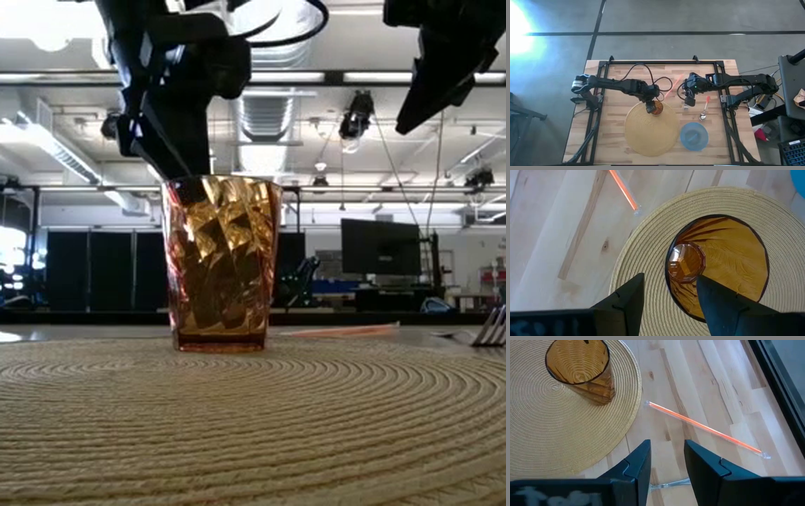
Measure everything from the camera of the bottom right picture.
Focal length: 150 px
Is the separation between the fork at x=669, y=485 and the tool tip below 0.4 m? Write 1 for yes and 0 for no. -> 1
